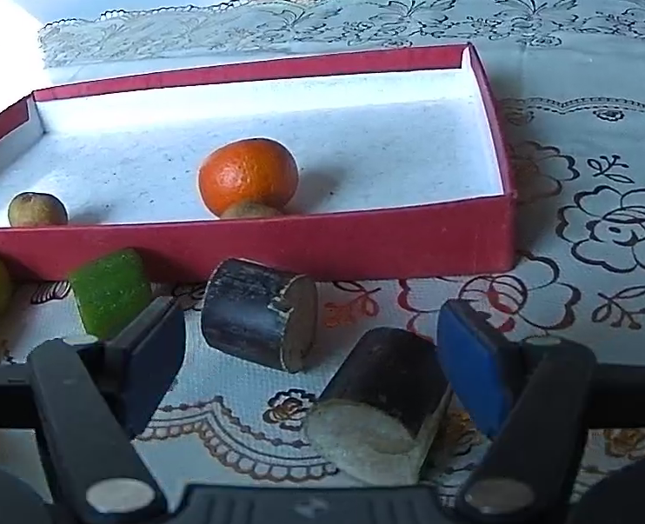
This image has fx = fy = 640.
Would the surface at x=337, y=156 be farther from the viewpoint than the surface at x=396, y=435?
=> Yes
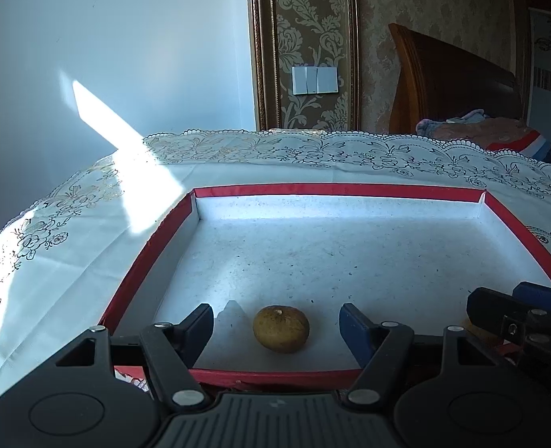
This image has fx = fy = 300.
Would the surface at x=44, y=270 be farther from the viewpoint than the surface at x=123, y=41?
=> No
